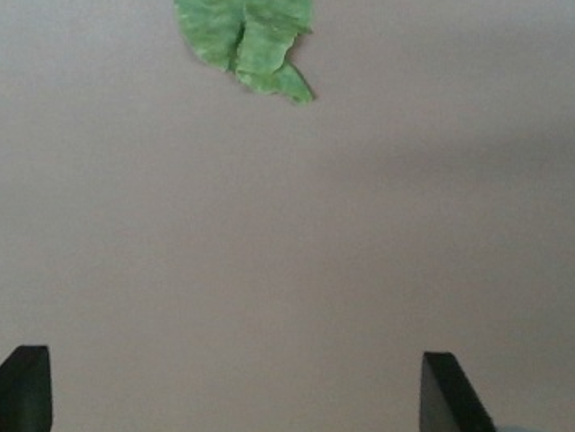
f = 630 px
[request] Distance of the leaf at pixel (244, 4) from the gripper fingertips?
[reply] ~39.2 cm
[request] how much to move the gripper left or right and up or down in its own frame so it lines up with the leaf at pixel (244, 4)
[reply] left by 1.6 cm, up by 14.6 cm
